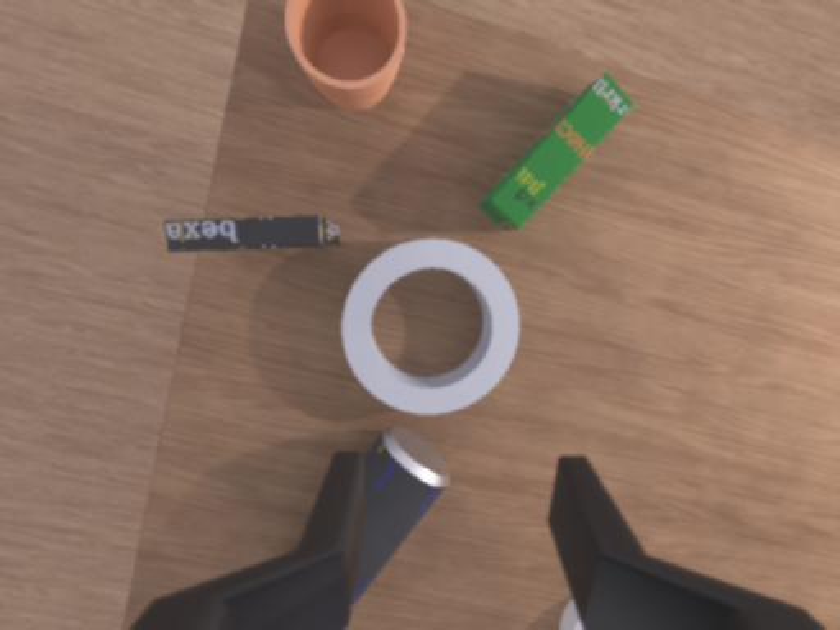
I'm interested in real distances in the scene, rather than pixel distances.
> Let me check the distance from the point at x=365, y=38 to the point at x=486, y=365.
0.21 meters
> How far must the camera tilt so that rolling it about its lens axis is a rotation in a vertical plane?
80 deg
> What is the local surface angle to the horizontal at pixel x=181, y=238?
0 deg
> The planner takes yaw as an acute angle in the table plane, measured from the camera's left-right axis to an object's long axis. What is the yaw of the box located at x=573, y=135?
47 deg
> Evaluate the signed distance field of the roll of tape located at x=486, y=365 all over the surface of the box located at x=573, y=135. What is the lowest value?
0.02 meters
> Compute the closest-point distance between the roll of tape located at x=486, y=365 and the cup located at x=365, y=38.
0.08 meters
